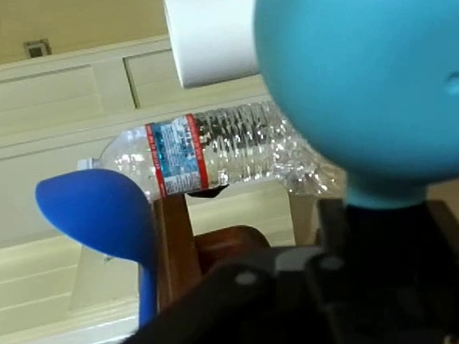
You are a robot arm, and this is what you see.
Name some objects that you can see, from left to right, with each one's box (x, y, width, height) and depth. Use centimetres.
blue spoon: [35, 170, 122, 156], 32.4 cm
clear plastic water bottle: [79, 101, 264, 100], 48.6 cm

